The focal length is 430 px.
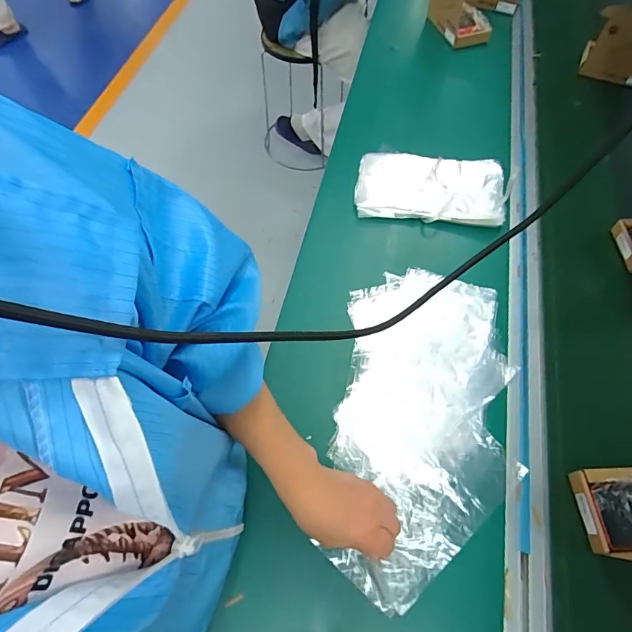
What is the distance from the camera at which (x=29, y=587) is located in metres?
0.157

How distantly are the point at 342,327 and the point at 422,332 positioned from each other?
104 millimetres

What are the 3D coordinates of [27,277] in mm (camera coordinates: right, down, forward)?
(-102, -14, 151)

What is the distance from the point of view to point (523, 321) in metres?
0.583

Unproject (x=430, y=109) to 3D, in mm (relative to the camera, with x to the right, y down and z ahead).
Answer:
(233, -423, 873)

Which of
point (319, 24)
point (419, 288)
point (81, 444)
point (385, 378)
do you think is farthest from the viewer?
point (319, 24)

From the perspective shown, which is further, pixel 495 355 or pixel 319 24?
pixel 319 24

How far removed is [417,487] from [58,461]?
1.303 feet

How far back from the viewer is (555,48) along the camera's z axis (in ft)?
2.857

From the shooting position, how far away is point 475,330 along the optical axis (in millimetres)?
556

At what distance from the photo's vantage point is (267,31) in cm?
144.3

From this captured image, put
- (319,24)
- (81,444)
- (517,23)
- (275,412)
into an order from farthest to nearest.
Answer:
(319,24)
(517,23)
(275,412)
(81,444)

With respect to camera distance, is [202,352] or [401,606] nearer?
[202,352]

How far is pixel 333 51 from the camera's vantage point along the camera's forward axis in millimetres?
1342

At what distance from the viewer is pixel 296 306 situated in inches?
21.90

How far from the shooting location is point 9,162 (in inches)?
6.07

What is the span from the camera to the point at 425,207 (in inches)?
25.46

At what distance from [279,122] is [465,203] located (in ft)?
4.541

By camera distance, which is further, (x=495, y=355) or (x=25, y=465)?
(x=495, y=355)

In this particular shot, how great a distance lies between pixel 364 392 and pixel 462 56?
78.1cm

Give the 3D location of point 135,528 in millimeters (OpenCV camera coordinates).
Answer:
(-81, 95, 190)

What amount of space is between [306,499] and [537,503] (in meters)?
0.270

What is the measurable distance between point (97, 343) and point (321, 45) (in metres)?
1.470
